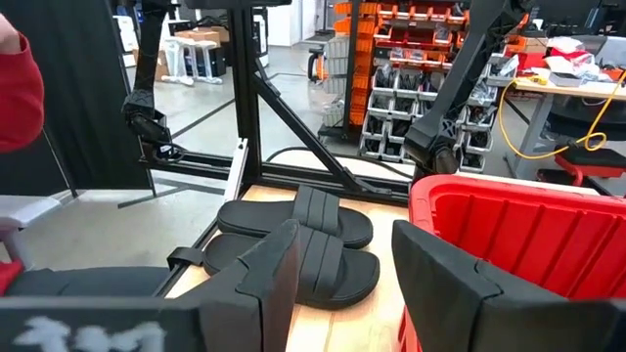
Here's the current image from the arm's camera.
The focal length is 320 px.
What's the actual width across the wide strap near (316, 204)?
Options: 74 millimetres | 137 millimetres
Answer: 74 millimetres
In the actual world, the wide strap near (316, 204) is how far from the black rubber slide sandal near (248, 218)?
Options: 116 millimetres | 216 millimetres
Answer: 116 millimetres
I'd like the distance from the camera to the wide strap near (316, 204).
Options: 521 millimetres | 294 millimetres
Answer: 521 millimetres
